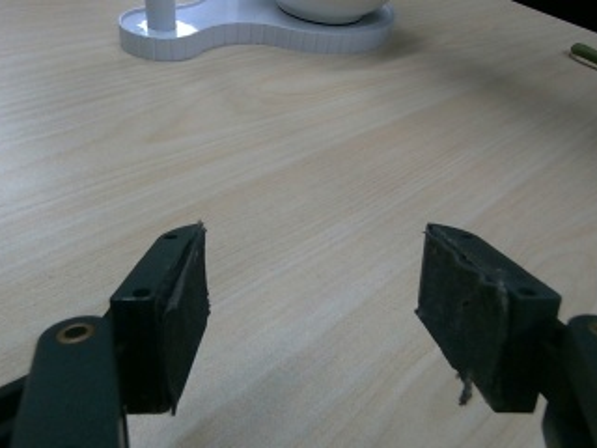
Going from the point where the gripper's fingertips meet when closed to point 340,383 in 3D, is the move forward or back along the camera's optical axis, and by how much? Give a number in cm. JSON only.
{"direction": "forward", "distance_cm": 2.1}

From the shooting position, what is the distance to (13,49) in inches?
9.78

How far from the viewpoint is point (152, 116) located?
0.222 metres

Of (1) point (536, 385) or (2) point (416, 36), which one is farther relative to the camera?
(2) point (416, 36)

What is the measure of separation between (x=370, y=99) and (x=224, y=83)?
9.8cm

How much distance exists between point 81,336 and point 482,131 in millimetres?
268

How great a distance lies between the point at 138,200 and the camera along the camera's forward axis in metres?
0.177

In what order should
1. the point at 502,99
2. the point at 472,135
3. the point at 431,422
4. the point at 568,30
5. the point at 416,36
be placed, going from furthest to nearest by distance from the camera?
1. the point at 568,30
2. the point at 416,36
3. the point at 502,99
4. the point at 472,135
5. the point at 431,422

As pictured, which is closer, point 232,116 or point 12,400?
point 12,400

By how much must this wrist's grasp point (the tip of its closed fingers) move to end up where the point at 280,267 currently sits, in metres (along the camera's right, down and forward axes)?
(-0.012, 0.010, 0.050)

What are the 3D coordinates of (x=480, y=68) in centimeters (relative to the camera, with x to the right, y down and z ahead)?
(15.2, -13.0, 34.4)

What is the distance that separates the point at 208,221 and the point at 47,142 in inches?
3.70

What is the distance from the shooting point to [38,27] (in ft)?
0.901

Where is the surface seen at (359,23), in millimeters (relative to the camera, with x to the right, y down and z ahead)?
(49, -165, 334)

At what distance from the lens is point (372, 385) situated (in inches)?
5.36

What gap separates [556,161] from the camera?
0.839 feet

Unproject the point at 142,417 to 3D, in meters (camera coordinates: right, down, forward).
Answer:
(-0.046, 0.057, 0.117)

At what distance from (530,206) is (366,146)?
0.093 m

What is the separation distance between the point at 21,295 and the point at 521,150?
276mm

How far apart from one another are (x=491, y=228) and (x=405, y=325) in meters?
0.081

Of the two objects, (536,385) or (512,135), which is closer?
(536,385)

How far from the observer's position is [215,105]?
240 millimetres

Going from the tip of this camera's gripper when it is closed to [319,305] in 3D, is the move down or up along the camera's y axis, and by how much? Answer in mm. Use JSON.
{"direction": "down", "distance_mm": 23}

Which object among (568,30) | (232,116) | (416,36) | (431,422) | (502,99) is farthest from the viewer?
(568,30)

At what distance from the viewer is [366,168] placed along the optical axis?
0.220 m

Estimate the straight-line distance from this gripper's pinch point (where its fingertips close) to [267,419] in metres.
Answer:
0.055

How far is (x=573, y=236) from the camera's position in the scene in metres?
0.208
